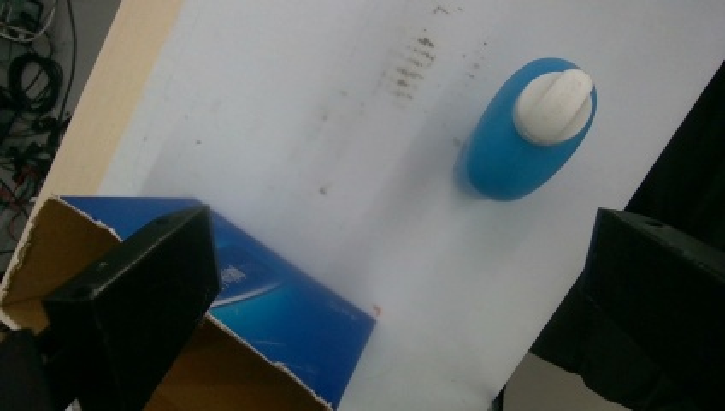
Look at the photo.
- What's the distance from my viewpoint to the bottle at (520, 129)? Answer in cm.
- 18 cm
- What is the distance between the camera and the spot at pixel (402, 268)? Answer in cm.
- 38 cm
- Quick check: how far is the bottle at (520, 129) from the spot at pixel (402, 268)? Answer in cm.
- 23 cm
- Need depth of the spot at pixel (421, 108) from the camera. Answer in cm.
- 37 cm
- Verify: the spot at pixel (587, 305) has smaller depth from the camera than the spot at pixel (484, 256). Yes or no?
- no
- How far away does the spot at pixel (587, 209) sit from the point where this was shot? Answer in cm.
- 35 cm
- Let me know whether the spot at pixel (35, 172) is farther from the camera than 200 cm. Yes or no?
- no
- Tell me the distance between the spot at pixel (35, 172) and the spot at pixel (587, 209). Answer in cm.
- 159 cm
